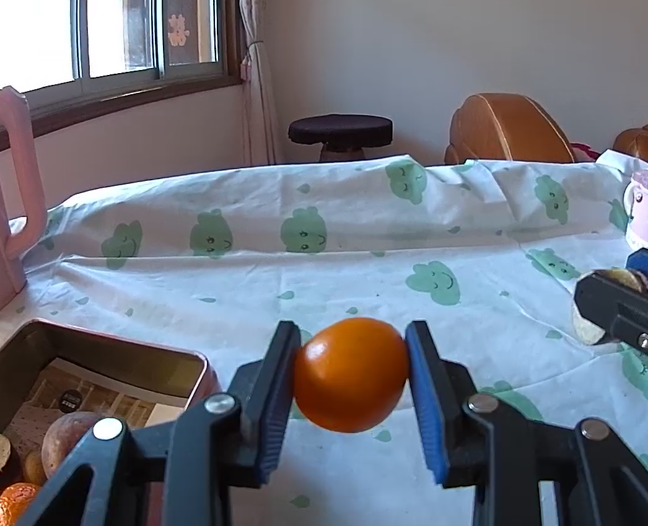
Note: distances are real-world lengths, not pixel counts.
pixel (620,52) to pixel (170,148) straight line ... 282 centimetres.
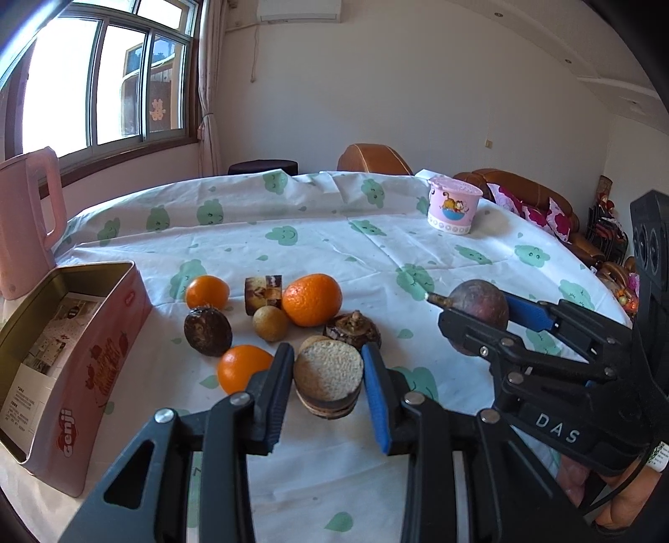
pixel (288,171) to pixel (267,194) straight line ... 170 centimetres.
